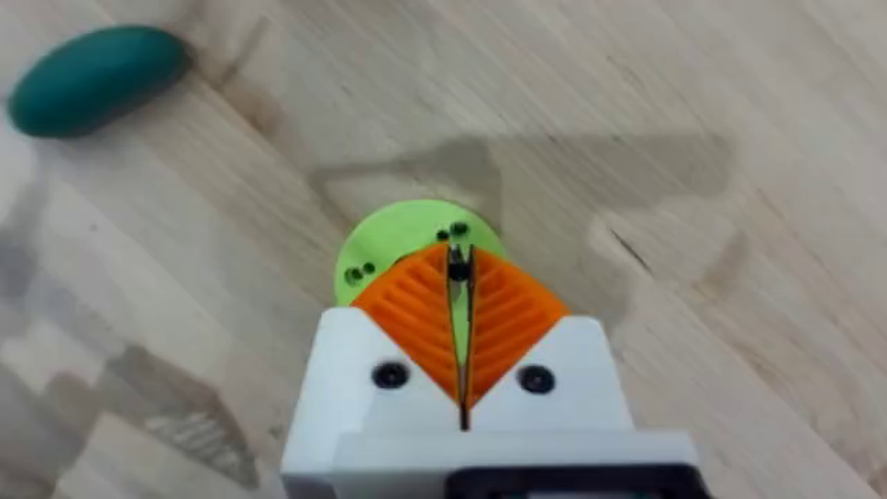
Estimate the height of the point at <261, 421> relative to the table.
0.0 cm
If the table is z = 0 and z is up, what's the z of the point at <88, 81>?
2.9 cm
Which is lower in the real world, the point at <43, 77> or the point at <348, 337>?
the point at <43, 77>
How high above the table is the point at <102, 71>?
2.9 cm
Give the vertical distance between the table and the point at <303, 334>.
0.0 cm
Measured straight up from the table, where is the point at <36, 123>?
2.5 cm
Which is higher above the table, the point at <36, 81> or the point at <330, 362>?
the point at <330, 362>
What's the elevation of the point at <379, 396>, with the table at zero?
16.2 cm
